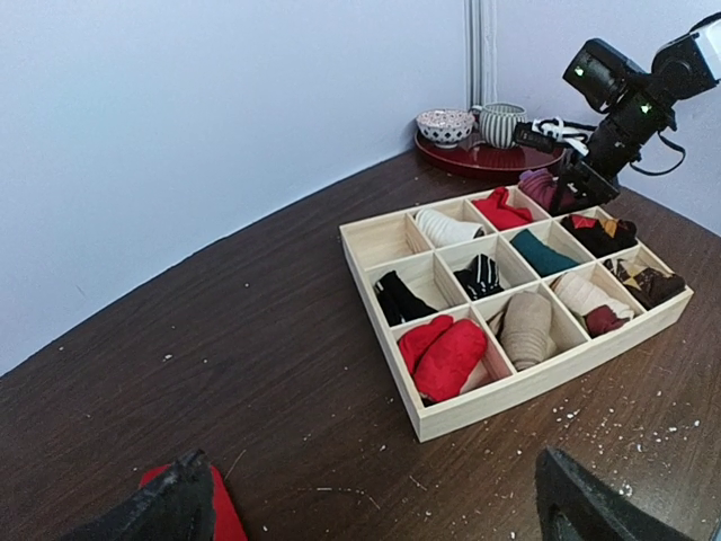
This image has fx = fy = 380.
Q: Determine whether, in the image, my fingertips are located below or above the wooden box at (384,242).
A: below
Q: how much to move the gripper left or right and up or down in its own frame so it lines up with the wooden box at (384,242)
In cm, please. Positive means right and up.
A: 1.0, -7.0
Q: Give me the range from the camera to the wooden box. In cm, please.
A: 47.9
